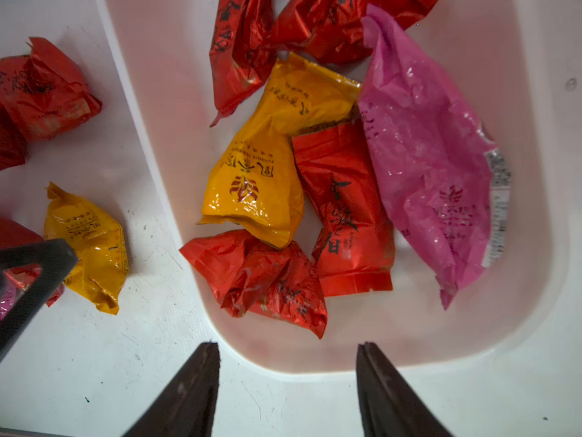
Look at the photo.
Shift needed to aim at the red sachet @ (x=38, y=84), excluding any forward motion? No need to be exact.
20 cm left, 9 cm up
How far off is the red tea bag @ (x=242, y=59) from the hand's fingertips? No need to be exact.
14 cm
Given the gripper's current pointing direction, how far ahead of the fingertips is the red sachet @ (x=38, y=84)? No need to be exact.
15 cm
